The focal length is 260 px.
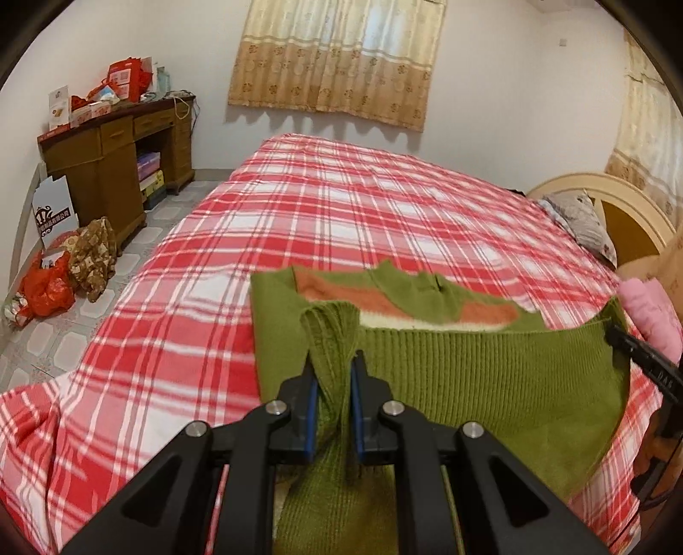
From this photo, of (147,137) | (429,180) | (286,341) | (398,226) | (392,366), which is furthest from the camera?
(147,137)

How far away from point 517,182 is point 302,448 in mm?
2686

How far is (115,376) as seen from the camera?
0.529ft

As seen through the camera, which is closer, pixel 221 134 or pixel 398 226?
pixel 398 226

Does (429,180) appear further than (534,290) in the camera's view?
Yes

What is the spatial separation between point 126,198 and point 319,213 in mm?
1265

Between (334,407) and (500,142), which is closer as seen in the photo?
(334,407)

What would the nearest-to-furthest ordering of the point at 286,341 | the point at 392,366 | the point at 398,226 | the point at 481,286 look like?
the point at 392,366 < the point at 286,341 < the point at 481,286 < the point at 398,226

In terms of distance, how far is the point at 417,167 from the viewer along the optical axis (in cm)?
94.8

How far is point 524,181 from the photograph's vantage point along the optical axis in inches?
66.61

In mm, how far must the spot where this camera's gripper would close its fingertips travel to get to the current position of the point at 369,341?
23

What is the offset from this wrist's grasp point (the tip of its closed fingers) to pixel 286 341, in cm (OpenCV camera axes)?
(-3.7, 0.6, 7.3)

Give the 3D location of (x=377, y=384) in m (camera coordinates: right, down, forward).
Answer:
(0.016, 0.034, 0.090)

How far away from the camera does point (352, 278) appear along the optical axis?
310mm

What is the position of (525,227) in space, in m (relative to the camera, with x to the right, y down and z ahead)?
(0.682, -0.224, 0.719)

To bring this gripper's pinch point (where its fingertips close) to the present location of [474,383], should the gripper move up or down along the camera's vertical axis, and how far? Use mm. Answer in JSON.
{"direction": "down", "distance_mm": 23}

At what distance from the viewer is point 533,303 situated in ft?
1.213

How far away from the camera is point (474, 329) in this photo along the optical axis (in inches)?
11.59

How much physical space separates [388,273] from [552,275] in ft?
1.671

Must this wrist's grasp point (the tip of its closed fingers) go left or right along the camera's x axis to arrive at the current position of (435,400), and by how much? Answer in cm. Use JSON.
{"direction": "right", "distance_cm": 6.1}

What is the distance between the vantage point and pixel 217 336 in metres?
0.216

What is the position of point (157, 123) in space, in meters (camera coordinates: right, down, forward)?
(-1.061, -1.015, 1.069)

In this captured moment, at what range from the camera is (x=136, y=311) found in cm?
22.5

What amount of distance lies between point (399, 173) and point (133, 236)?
1.421m

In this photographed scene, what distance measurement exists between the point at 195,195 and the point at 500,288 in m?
1.897

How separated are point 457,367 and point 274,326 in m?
0.145

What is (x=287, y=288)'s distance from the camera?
0.817ft
